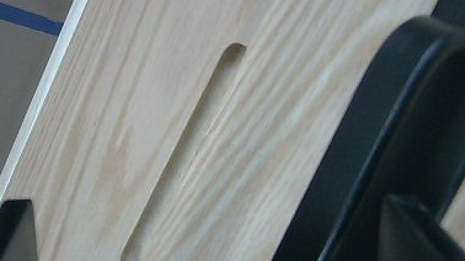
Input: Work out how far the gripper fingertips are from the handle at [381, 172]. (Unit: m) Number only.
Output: 0.047
